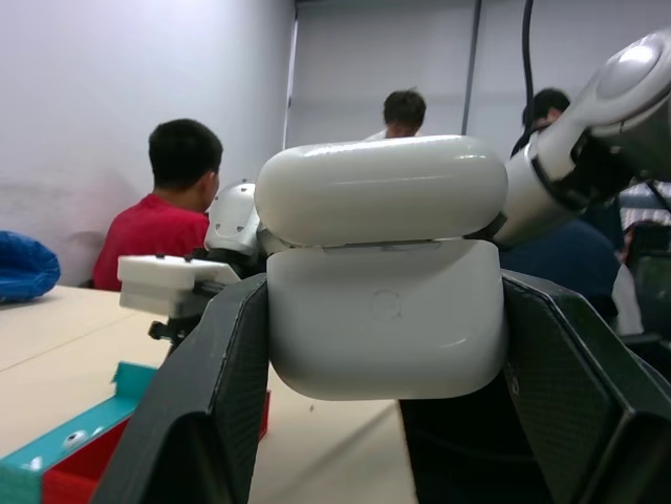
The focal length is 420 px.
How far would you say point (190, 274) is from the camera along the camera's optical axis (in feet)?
0.738

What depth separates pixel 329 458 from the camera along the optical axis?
0.327 m

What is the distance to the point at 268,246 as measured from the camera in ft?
1.046

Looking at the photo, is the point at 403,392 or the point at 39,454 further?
the point at 39,454

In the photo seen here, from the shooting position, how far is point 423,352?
8.3 centimetres

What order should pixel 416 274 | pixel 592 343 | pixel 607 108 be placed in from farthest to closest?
pixel 607 108
pixel 416 274
pixel 592 343

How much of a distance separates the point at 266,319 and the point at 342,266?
0.83 inches

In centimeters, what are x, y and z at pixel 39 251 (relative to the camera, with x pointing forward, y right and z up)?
(77.1, -56.3, 0.4)

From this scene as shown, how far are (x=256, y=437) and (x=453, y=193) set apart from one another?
0.193 ft

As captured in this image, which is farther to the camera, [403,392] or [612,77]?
[612,77]

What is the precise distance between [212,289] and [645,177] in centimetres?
27.7

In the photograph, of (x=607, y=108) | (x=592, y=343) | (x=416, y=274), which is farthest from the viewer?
(x=607, y=108)

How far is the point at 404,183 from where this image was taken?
3.15 inches

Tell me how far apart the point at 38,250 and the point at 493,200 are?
35.87 inches

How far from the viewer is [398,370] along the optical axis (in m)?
0.084

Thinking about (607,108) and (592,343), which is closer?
(592,343)

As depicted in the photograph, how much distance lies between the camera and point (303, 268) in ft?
0.295

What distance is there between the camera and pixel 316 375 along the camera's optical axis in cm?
8.6

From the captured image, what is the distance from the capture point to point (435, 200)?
8.0cm

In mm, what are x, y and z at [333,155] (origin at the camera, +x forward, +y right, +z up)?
(83, 0, 20)

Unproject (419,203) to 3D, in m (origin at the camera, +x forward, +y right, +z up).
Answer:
(0.081, 0.016, 0.010)

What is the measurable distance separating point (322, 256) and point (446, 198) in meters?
0.028

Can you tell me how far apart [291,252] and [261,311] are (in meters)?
0.014
